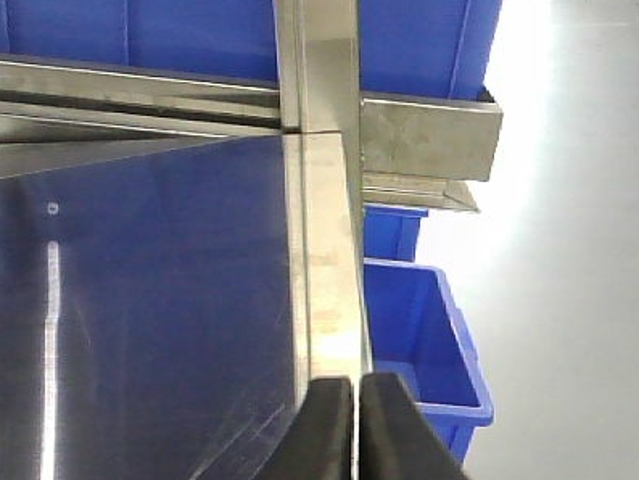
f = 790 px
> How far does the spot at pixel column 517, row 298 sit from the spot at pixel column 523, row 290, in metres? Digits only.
0.04
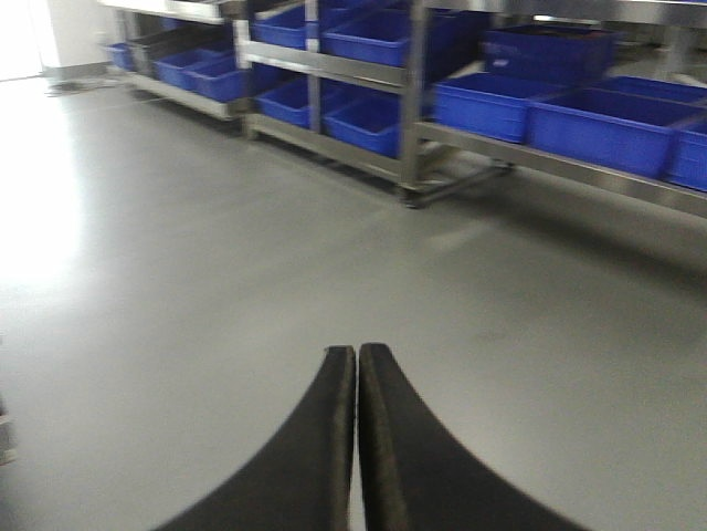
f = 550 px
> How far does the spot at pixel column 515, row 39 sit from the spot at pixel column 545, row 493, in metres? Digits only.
1.78
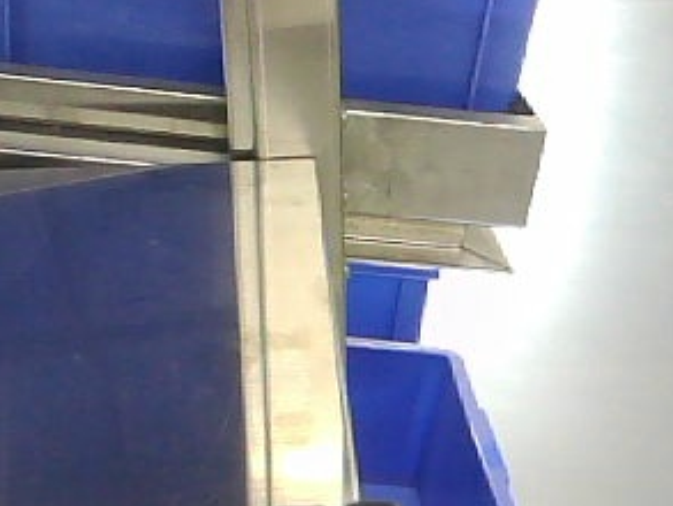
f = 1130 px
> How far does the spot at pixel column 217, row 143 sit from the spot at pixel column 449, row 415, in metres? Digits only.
0.55
